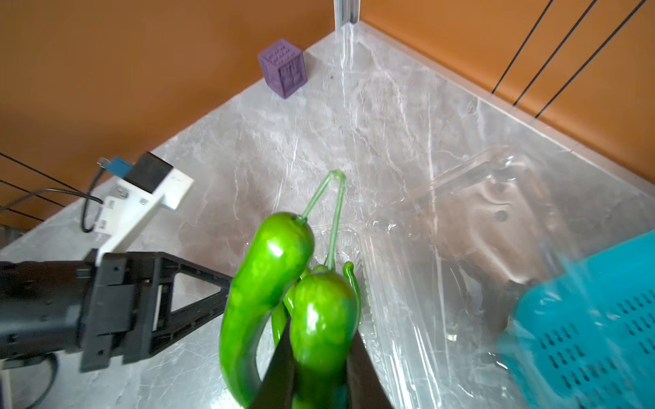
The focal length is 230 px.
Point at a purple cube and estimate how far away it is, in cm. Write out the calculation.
Position in the image: (280, 58)
Edges: (265, 80), (302, 55)
Span in pixels = √((302 - 265)² + (80 - 55)²) = 45 px
Actual span ≈ 7.5 cm
Distance = focal length × actual span / span in pixels = 230 × 7.5 / 45 = 38.3 cm
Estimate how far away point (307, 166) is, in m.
0.342
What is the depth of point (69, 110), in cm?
32.8
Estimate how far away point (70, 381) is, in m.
0.257
